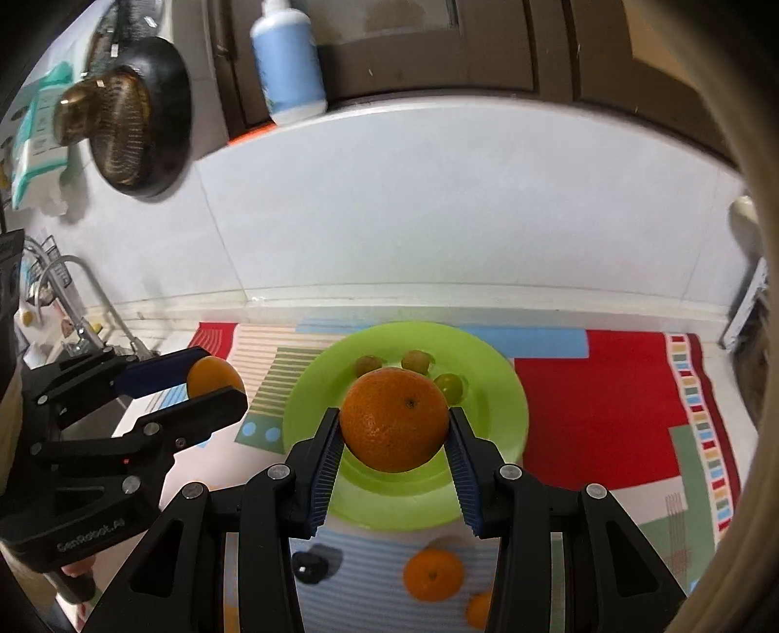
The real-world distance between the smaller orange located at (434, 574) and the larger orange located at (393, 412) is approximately 12.7 centimeters.
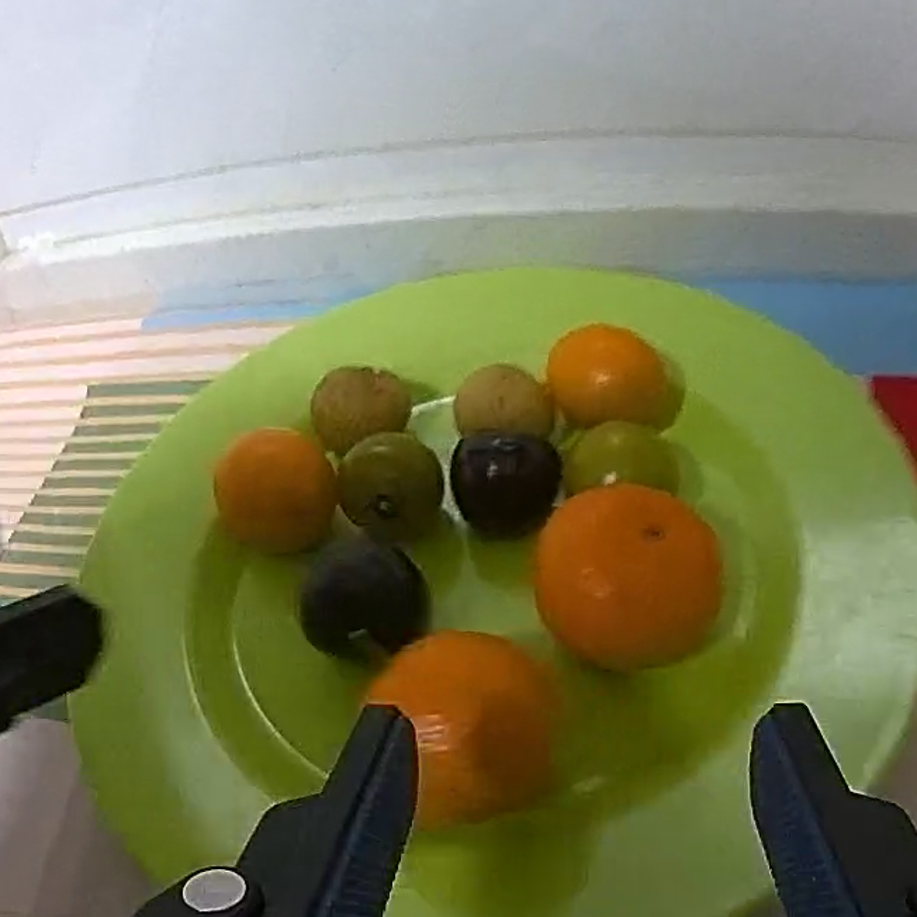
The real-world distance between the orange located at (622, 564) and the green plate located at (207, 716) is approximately 10.4 centimeters.
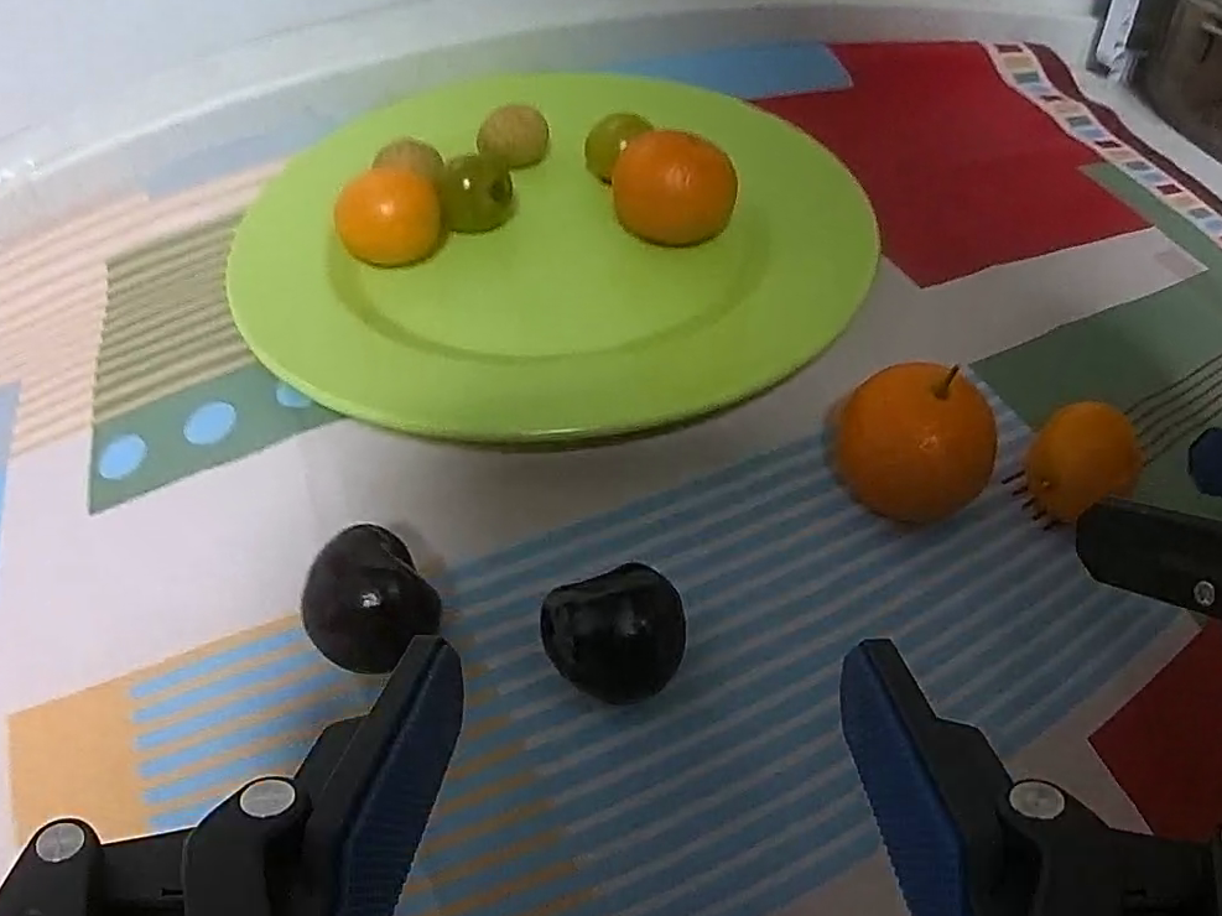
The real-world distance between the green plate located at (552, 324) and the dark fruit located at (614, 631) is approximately 11.0 centimeters.
